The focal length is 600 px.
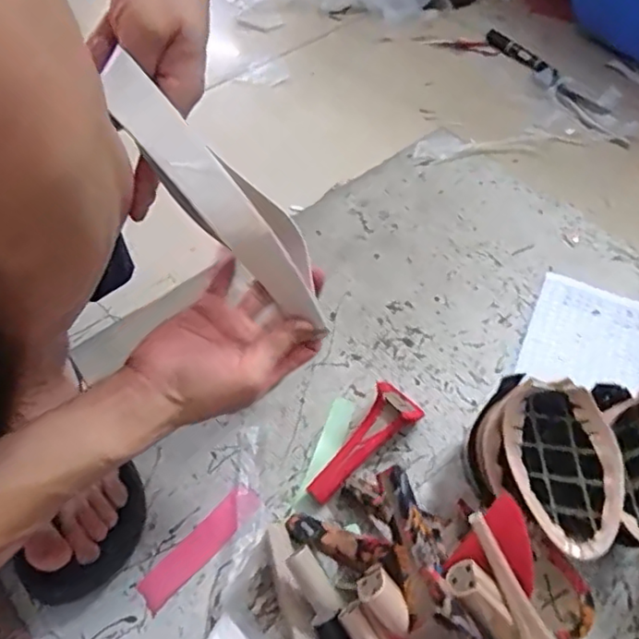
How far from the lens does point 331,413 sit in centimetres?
58.6

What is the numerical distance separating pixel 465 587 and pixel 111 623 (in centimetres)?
28.3

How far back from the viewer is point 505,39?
101.6cm

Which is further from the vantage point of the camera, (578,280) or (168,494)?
(578,280)

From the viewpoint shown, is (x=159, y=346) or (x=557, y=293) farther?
(x=557, y=293)

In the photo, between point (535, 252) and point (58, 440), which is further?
point (535, 252)

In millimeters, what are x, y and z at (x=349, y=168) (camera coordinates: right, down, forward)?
(46, -231, 915)

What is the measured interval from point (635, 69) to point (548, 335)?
0.587 metres

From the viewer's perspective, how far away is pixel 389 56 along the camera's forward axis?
1.002 m

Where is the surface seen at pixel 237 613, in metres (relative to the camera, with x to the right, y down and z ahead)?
(-0.064, 0.232, 0.471)

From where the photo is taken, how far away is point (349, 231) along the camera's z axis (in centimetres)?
74.9

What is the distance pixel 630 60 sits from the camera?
3.194 feet

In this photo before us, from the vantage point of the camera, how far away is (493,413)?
493 millimetres

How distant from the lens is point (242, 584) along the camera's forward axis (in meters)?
0.490

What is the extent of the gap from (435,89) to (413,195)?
0.931 ft

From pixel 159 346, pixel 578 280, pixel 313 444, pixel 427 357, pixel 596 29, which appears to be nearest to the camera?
pixel 159 346

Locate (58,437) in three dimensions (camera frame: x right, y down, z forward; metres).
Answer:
(-0.155, 0.070, 0.356)

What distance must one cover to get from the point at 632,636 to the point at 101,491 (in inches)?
17.57

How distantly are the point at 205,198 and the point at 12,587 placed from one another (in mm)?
367

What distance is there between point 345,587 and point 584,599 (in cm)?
17.0

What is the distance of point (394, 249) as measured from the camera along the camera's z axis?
0.728m

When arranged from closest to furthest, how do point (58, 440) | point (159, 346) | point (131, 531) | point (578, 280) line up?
point (58, 440)
point (159, 346)
point (131, 531)
point (578, 280)

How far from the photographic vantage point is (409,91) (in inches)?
38.03
